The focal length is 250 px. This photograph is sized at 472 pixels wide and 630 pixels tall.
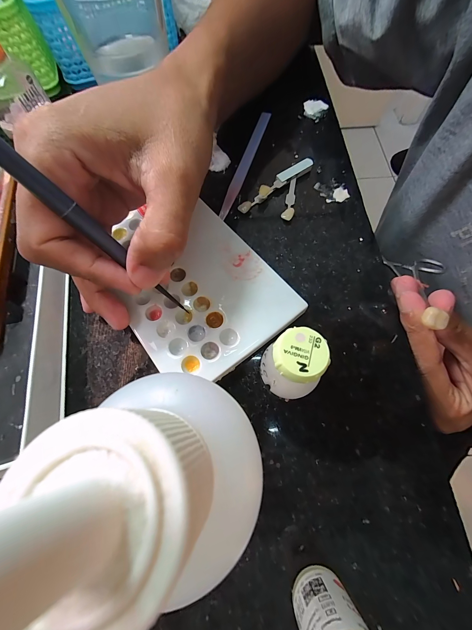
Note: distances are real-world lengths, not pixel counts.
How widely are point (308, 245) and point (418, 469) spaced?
0.147 metres

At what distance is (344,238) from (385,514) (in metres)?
0.166

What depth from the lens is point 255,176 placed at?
8.41 inches

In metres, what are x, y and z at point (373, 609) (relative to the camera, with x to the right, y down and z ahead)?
(0.059, 0.126, 0.108)

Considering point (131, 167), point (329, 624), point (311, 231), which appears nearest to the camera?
point (329, 624)

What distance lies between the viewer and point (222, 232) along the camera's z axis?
0.583 ft

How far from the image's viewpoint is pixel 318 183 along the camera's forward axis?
0.685 ft

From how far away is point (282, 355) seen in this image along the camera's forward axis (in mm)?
111

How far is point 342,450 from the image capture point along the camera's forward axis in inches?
5.25

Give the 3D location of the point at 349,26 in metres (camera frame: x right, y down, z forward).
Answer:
(0.092, -0.233, 0.204)

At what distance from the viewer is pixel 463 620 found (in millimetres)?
106

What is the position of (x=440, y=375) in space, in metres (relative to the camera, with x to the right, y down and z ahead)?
(0.122, 0.036, 0.150)

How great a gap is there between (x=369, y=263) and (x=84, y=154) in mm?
175

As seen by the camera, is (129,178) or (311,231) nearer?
(129,178)

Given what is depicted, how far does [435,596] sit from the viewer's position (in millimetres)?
110

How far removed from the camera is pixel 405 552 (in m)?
0.115

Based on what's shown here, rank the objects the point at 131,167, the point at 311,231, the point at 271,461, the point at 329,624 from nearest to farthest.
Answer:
the point at 329,624 → the point at 131,167 → the point at 271,461 → the point at 311,231

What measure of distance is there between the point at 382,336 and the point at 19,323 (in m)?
0.213

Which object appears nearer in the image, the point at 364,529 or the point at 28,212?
the point at 28,212

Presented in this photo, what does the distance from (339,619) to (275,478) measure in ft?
0.166

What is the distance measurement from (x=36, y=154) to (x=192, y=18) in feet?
1.088

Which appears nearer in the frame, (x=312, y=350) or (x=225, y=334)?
(x=312, y=350)

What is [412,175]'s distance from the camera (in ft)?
0.820
